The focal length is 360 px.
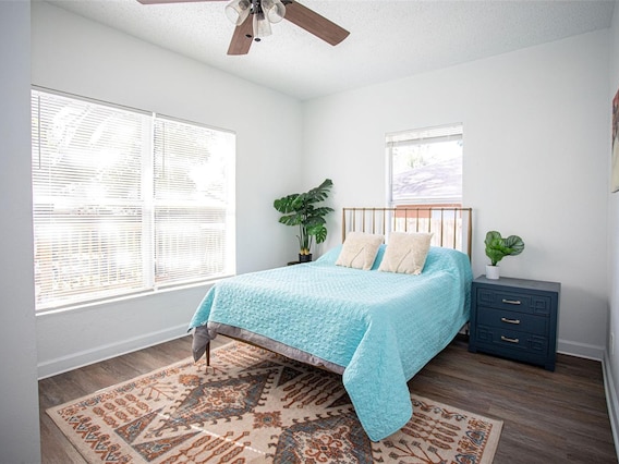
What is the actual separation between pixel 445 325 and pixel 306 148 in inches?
121

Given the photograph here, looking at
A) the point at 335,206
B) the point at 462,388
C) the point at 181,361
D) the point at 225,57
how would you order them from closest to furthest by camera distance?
the point at 462,388 → the point at 181,361 → the point at 225,57 → the point at 335,206

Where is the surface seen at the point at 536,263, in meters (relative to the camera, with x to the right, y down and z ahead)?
(2.08, 0.28, 3.26)

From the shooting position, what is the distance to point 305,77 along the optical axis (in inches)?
160

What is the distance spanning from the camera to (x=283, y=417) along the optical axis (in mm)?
2092

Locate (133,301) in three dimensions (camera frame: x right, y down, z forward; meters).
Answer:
(-1.57, 0.62, 3.18)

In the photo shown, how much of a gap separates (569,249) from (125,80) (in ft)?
13.5

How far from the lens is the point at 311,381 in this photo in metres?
2.53

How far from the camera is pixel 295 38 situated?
10.2ft

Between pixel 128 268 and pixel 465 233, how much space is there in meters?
3.28

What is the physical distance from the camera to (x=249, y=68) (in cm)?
379

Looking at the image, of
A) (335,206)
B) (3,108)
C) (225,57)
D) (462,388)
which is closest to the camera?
(3,108)

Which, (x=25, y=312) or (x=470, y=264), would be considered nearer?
(x=25, y=312)

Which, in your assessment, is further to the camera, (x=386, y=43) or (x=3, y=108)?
(x=386, y=43)

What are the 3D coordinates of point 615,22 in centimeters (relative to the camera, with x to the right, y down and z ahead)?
(224, -154, 262)

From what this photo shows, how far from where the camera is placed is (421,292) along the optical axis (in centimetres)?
251

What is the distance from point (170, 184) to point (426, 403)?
9.40 feet

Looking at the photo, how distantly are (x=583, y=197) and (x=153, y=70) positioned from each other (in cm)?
396

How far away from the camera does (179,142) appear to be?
353cm

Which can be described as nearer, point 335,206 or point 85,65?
point 85,65

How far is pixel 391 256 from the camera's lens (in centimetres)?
339

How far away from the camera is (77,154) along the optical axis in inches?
111

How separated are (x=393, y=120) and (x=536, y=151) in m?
1.50
